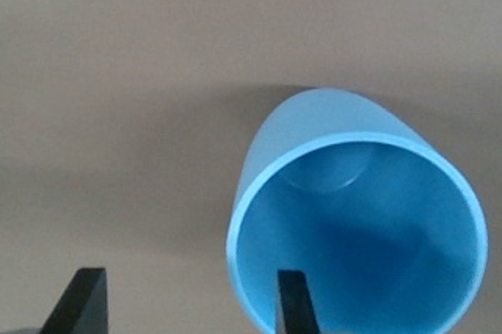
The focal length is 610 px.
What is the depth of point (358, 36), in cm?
27.1
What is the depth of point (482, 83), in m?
0.274
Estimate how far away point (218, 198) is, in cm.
29.1
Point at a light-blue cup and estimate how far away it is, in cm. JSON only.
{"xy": [347, 199], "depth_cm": 27.5}
